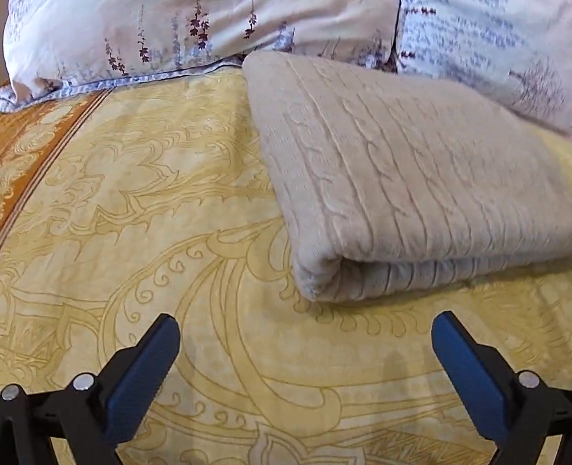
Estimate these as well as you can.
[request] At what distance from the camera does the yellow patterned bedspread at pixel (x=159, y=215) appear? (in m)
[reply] ~0.170 m
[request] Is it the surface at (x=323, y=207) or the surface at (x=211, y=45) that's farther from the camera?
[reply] the surface at (x=211, y=45)
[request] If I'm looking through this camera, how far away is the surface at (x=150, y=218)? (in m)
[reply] ~0.168 m
